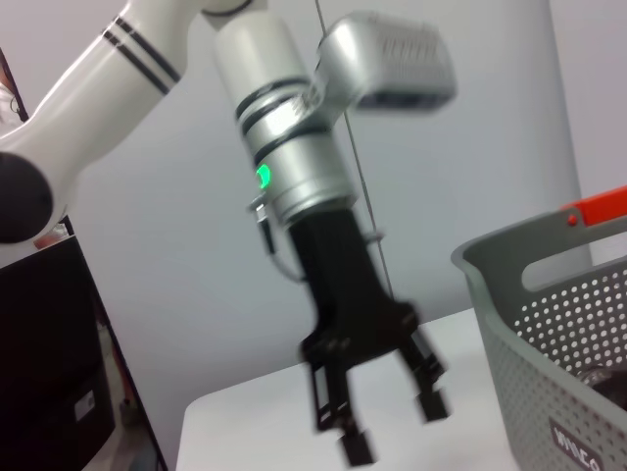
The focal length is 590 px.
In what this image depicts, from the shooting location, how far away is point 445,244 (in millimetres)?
846

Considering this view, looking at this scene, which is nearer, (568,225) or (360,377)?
(568,225)

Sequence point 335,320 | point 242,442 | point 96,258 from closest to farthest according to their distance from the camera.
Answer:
1. point 335,320
2. point 242,442
3. point 96,258

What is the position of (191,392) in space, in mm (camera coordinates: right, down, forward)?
(-185, 221, 863)

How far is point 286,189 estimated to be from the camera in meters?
0.411

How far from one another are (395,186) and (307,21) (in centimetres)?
24.2

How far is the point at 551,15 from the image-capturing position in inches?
29.29

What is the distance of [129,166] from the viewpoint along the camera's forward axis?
0.766 metres

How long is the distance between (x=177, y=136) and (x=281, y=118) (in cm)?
37.7

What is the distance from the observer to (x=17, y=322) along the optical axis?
0.806 meters

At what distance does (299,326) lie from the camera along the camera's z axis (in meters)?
0.853

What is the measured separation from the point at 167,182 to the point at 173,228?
63 mm

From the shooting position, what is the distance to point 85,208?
78.0cm

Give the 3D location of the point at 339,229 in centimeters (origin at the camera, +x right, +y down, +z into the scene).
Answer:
(1.4, -0.7, 40.7)

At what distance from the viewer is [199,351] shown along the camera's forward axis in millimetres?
849

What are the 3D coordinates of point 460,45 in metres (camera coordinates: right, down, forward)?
(0.180, -0.247, 0.761)

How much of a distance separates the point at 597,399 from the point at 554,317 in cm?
22.6

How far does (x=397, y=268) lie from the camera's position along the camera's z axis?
2.777 ft

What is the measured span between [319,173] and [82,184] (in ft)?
1.549

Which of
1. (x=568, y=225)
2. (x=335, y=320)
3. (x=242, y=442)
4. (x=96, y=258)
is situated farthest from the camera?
(x=96, y=258)

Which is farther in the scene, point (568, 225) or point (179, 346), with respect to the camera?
point (179, 346)

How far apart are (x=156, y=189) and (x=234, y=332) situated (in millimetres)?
227
